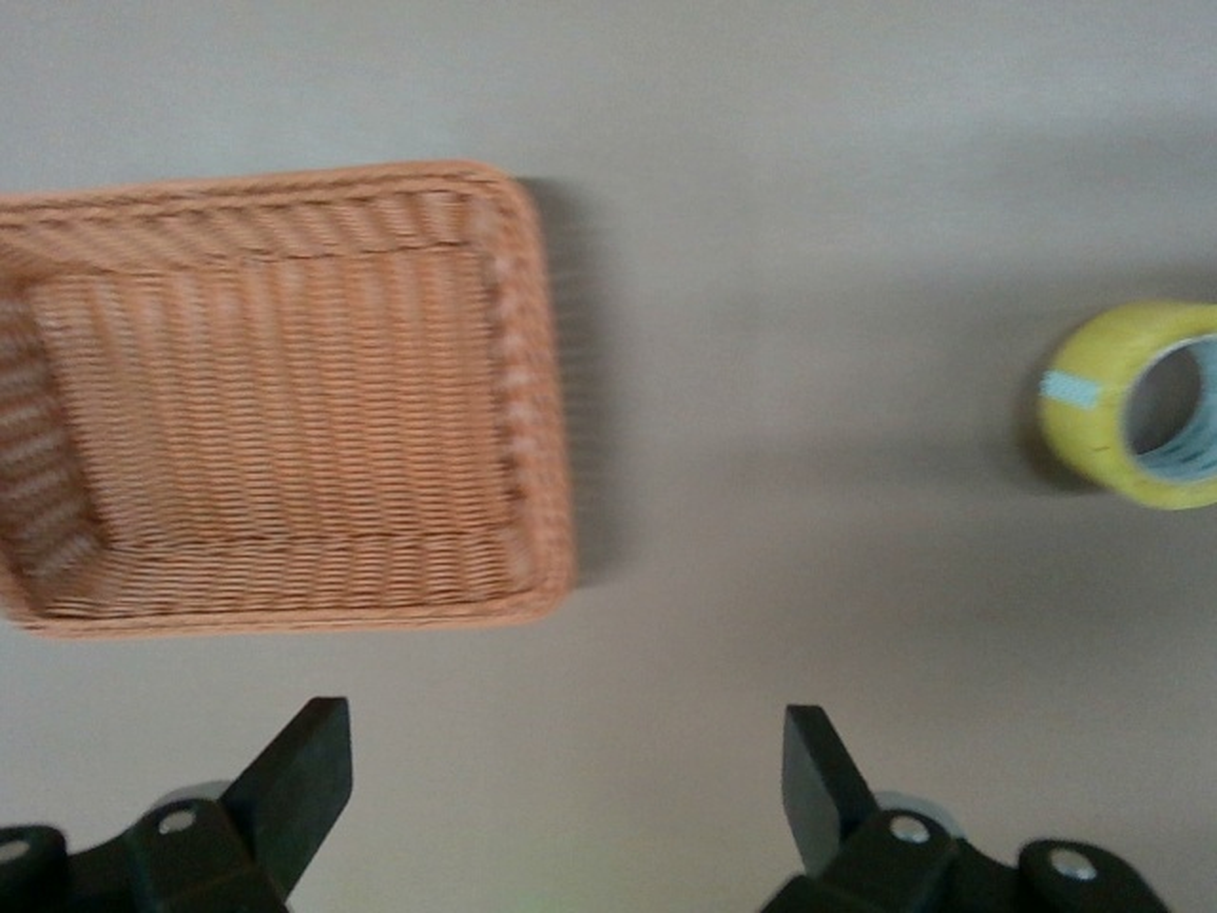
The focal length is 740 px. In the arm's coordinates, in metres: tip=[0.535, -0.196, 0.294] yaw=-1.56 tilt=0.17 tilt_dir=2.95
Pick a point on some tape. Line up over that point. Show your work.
Tape: at (1092, 379)
Spot straight below the gripper: (613, 444)
Gap right in the picture ≈ 0.260 m
Gap up in the picture ≈ 0.041 m
Picture right, in the arm's axes = (cos(yaw), sin(yaw)) = (cos(-1.56), sin(-1.56)) = (0.011, -1.000)
Picture up, in the arm's axes = (-sin(yaw), cos(yaw)) = (1.000, 0.011)
Move = gap right × picture right + gap up × picture up = 0.260 × (0.011, -1.000) + 0.041 × (1.000, 0.011) = (0.044, -0.260) m
New position = tip + move = (0.535, -0.196) + (0.044, -0.260) = (0.579, -0.456) m
Distance to move = √(0.044² + (-0.260)²) = 0.264 m
Already lined up (within 0.02 m)? 0.264 ≥ 0.02, so no
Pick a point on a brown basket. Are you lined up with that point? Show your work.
Brown basket: at (280, 409)
Spot straight below the gripper: (613, 444)
Gap right in the picture ≈ -0.202 m
Gap up in the picture ≈ 0.026 m
Picture right, in the arm's axes = (cos(yaw), sin(yaw)) = (cos(-1.56), sin(-1.56)) = (0.011, -1.000)
Picture up, in the arm's axes = (-sin(yaw), cos(yaw)) = (1.000, 0.011)
Move = gap right × picture right + gap up × picture up = -0.202 × (0.011, -1.000) + 0.026 × (1.000, 0.011) = (0.024, 0.202) m
New position = tip + move = (0.535, -0.196) + (0.024, 0.202) = (0.559, 0.006) m
Distance to move = √(0.024² + 0.202²) = 0.203 m
Lined up (within 0.02 m)? 0.203 ≥ 0.02, so no
